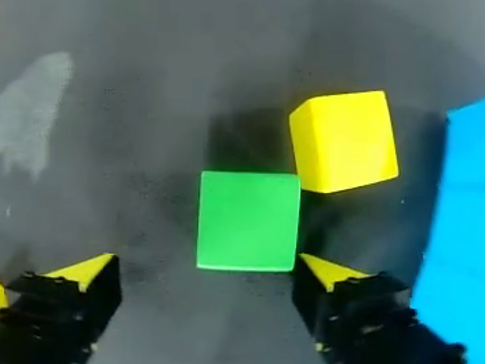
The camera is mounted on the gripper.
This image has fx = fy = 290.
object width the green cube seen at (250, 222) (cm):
2.9
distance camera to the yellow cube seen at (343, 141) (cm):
8.2
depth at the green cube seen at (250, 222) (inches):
3.2
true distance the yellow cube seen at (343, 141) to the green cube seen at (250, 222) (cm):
3.7
